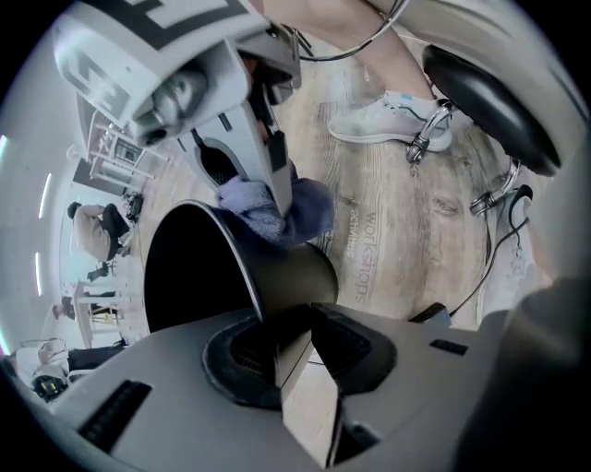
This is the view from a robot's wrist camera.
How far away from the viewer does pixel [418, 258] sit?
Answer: 0.226m
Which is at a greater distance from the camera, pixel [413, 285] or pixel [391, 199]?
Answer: pixel [391, 199]
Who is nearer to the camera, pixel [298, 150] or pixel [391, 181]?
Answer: pixel [391, 181]
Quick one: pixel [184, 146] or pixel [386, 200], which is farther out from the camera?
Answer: pixel [386, 200]
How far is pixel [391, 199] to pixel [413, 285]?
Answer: 0.185m
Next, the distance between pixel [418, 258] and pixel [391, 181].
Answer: 0.178m
